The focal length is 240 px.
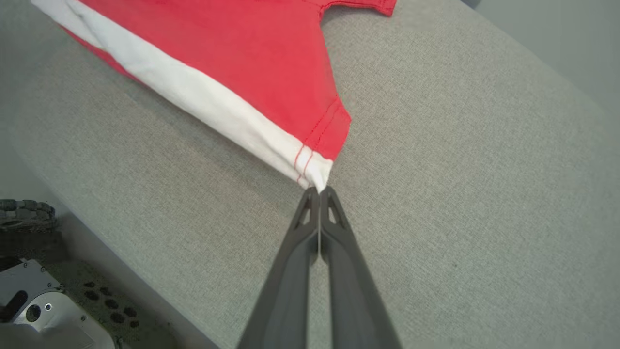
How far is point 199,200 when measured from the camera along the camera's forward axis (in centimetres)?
21.9

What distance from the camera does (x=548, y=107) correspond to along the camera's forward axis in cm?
27.6

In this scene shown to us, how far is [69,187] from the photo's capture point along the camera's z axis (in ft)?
0.748

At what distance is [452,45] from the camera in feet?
0.913

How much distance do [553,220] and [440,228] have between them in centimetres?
13.2

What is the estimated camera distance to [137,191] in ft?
0.728

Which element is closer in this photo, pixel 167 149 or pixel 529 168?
pixel 167 149

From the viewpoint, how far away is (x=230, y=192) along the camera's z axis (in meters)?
0.220

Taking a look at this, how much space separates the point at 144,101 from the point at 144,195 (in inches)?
3.63

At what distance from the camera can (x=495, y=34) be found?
0.301 meters

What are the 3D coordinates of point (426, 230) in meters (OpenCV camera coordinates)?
(0.110, 0.054, 0.225)

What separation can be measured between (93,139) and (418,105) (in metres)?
0.330

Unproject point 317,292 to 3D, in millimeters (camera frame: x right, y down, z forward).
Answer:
(6, 105, 209)

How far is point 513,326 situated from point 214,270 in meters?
0.285

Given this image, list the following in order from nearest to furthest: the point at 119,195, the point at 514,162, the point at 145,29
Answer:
the point at 145,29 → the point at 119,195 → the point at 514,162

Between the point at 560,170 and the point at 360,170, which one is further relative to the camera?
the point at 560,170

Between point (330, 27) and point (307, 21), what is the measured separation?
4.2 cm

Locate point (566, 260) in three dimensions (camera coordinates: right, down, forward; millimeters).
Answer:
(266, 90, 234)

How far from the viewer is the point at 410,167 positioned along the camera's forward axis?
0.235 meters

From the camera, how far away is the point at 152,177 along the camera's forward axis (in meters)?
0.222

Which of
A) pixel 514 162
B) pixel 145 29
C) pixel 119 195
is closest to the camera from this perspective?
pixel 145 29

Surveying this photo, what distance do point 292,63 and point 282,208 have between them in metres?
0.130

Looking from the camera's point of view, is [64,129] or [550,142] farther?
[550,142]
